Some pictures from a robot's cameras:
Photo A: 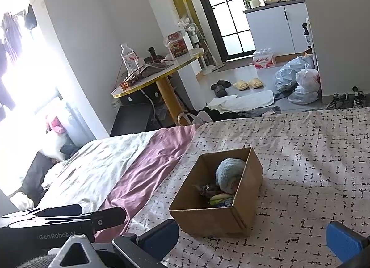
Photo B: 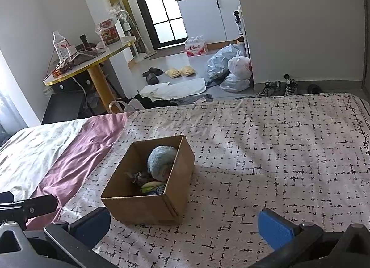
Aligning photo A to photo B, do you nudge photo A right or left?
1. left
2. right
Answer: 1
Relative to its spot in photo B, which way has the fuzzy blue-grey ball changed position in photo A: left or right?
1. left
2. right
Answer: 2
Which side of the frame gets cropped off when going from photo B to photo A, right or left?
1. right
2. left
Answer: 1
